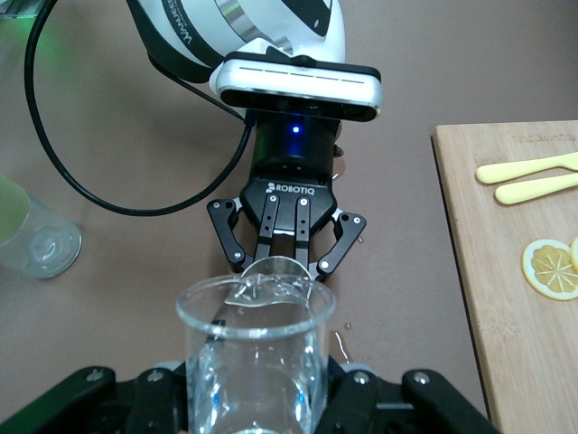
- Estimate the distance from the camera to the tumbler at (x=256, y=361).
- 11.5 cm.
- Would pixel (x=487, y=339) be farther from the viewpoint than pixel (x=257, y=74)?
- Yes.
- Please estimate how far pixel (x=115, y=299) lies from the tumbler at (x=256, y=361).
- 30.8 cm.
